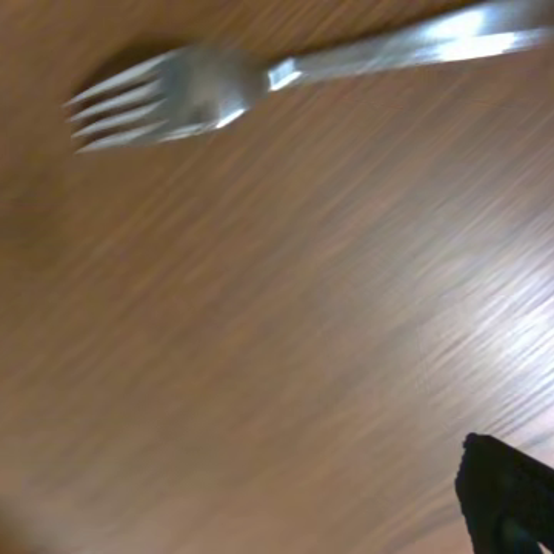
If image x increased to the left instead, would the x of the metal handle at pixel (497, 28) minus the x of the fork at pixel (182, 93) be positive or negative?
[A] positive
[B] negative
[B]
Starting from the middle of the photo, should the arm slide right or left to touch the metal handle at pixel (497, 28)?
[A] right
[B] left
[A]
